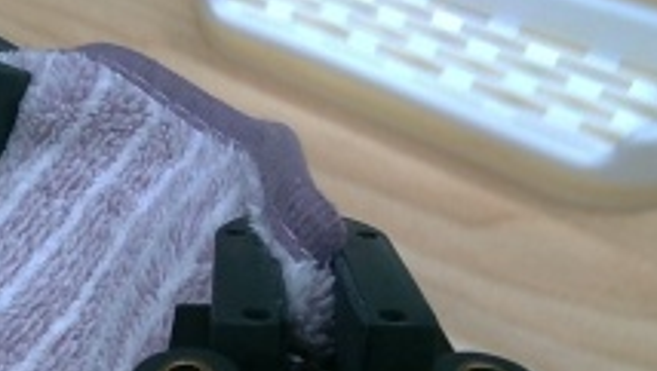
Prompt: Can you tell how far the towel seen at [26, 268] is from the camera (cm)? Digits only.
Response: 12.4

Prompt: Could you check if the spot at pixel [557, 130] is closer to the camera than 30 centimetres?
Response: Yep.

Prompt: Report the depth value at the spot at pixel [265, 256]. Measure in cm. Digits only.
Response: 9.1

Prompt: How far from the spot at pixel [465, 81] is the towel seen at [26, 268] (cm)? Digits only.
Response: 13.7

